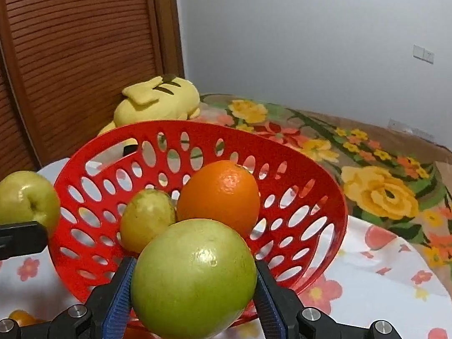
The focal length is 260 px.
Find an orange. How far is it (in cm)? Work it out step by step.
Pixel: (222, 191)
Opposite edges: (184, 185), (260, 205)
Size in pixels = sqrt((260 - 184)^2 + (205 - 185)^2) = 79 px
True size ≈ 7.4 cm
Depth = focal length * true size / size in pixels = 260 * 7.4 / 79 = 24.4 cm
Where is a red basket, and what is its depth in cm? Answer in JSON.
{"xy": [303, 200], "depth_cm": 22.0}
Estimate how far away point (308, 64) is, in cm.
158.9
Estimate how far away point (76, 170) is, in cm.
23.8
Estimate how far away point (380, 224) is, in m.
0.597
